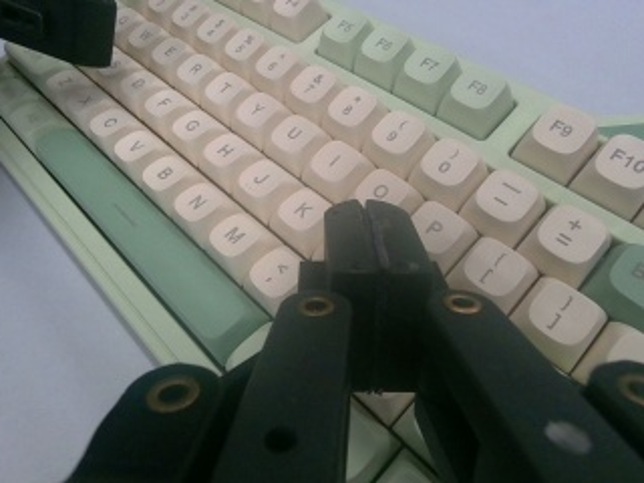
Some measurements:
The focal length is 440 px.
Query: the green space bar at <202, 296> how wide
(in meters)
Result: That'd be about 0.017 meters.
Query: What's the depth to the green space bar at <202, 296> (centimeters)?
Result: That's 12.1 centimeters.
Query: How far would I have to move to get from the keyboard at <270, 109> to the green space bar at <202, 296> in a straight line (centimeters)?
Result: Approximately 6.9 centimeters.
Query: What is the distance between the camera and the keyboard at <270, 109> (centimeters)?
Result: Close to 15.0 centimeters.
